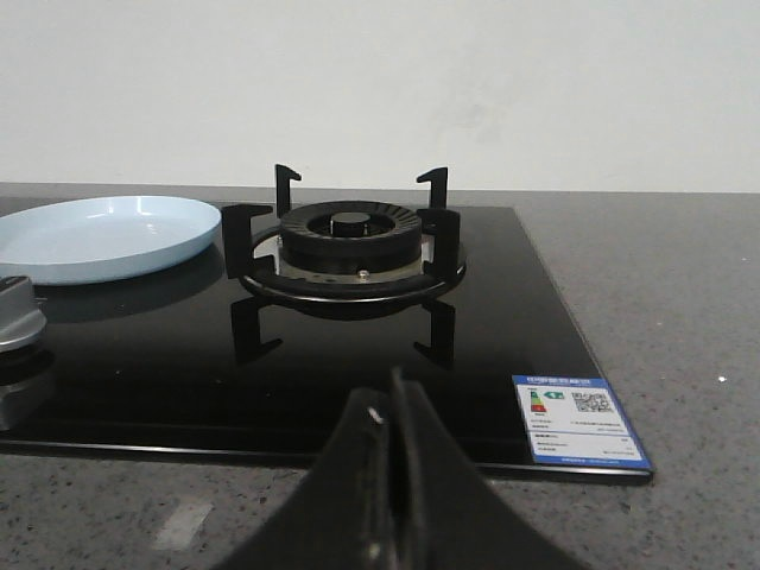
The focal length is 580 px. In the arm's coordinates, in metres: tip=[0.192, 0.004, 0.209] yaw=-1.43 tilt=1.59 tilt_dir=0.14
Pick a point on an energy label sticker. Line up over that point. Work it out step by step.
Energy label sticker: at (581, 420)
Where the gripper would land: below the image
Gap right in the image ≈ 0.085 m
Gap up in the image ≈ 0.126 m
Image right, in the arm's axes = (cos(yaw), sin(yaw)) = (cos(-1.43), sin(-1.43)) = (0.140, -0.990)
Image up, in the arm's axes = (-sin(yaw), cos(yaw)) = (0.990, 0.140)
Move = gap right × image right + gap up × image up = 0.085 × (0.140, -0.990) + 0.126 × (0.990, 0.140) = (0.137, -0.067) m
New position = tip + move = (0.192, 0.004) + (0.137, -0.067) = (0.329, -0.063) m
Length of the move = √(0.137² + (-0.067)²) = 0.153 m
Lined up to begin with (within 0.02 m)? 0.153 ≥ 0.02, so no
